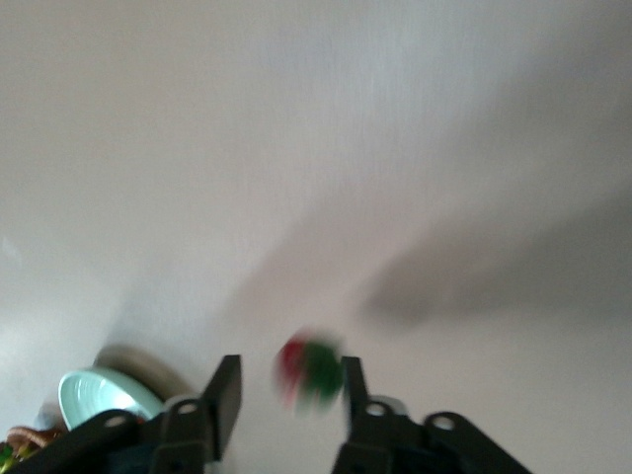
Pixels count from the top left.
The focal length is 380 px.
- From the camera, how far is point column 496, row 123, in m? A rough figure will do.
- 0.16 metres
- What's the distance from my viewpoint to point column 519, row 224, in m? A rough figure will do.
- 0.17 metres
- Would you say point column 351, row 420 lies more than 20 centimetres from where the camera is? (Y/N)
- N
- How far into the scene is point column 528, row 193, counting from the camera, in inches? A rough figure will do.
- 7 inches
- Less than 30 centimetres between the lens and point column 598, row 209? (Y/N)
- Y
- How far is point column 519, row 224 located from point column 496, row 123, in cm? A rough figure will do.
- 5 centimetres
